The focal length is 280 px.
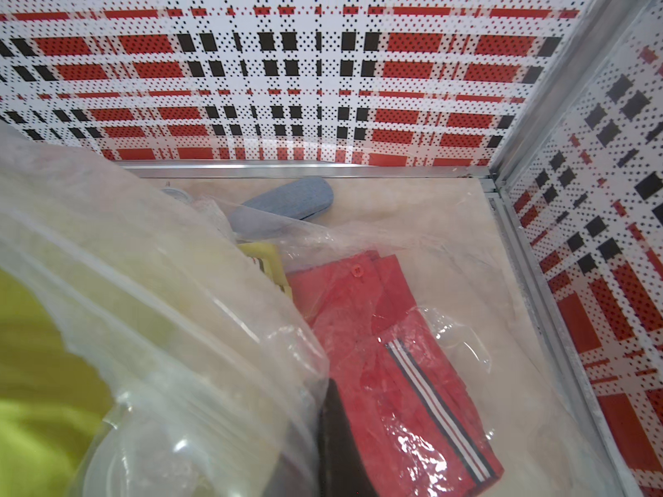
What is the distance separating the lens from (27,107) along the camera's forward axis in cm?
41.0

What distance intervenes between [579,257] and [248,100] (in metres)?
0.514

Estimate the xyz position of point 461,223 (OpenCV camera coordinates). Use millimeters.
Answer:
(205, -38, 460)

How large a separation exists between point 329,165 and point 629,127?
0.386m

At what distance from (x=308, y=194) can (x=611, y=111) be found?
0.381m

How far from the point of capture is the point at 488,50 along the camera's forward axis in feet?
1.264

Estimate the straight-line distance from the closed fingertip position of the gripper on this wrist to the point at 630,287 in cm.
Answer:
40.8

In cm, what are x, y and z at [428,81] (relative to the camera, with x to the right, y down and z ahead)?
(14.1, -23.0, 42.0)

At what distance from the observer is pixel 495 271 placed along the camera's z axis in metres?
0.421

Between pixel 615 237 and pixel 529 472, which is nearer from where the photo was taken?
pixel 529 472

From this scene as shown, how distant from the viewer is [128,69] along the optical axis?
0.382 metres

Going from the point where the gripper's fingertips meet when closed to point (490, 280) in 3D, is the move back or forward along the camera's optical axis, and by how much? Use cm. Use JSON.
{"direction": "forward", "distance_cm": 31.8}

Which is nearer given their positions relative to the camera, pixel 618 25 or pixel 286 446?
pixel 286 446

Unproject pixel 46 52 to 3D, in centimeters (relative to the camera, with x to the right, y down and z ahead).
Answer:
(-39.6, -25.4, 35.2)

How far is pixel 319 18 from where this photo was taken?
13.77 inches

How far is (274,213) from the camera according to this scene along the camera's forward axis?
1.423 feet

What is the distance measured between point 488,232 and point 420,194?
11.8 cm

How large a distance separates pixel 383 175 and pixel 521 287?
0.879ft

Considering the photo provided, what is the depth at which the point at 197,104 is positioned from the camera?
0.436 m

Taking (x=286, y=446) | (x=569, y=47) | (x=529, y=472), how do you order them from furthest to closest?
(x=569, y=47) → (x=529, y=472) → (x=286, y=446)

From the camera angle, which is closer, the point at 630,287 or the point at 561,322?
the point at 630,287

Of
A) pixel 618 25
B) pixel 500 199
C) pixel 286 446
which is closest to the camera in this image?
pixel 286 446

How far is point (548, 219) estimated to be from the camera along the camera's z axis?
43.7 centimetres

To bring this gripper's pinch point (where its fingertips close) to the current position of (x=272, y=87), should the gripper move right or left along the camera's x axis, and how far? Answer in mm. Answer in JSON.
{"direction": "left", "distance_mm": 85}

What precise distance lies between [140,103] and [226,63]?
6.48 inches

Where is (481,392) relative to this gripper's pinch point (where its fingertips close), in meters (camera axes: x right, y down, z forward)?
(0.177, 0.105, 0.240)

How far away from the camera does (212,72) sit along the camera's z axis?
0.395 m
